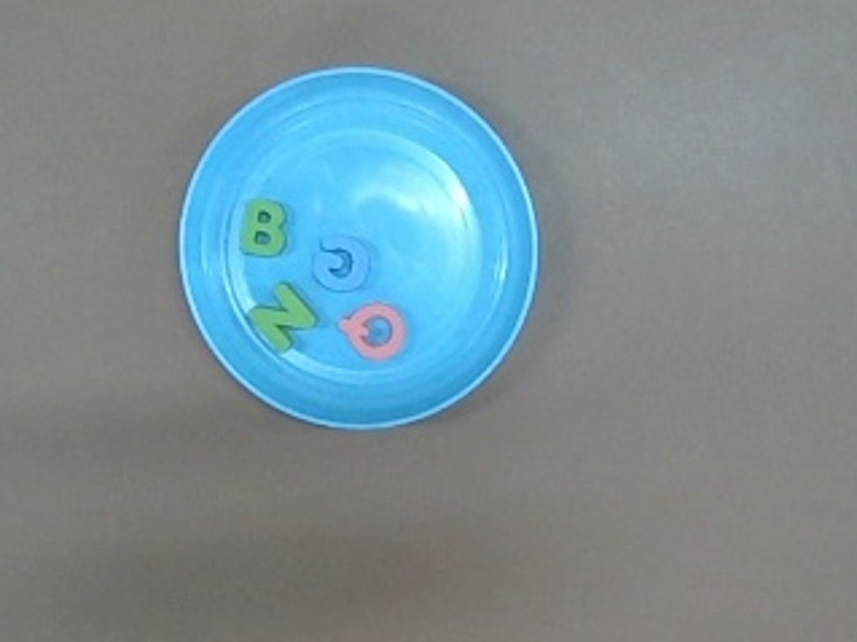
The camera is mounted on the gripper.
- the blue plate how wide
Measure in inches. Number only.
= 7.8
